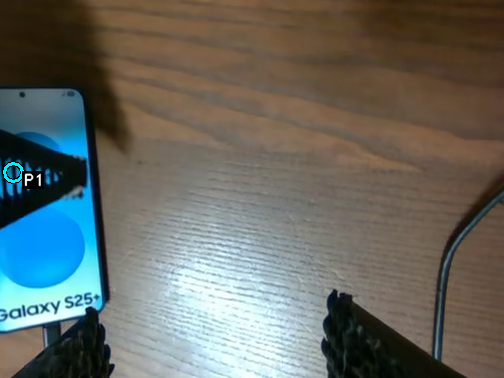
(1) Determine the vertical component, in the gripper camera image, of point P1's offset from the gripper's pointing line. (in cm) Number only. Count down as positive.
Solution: -0.7
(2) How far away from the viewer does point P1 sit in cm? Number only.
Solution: 19.1
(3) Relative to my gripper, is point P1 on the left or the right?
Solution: left
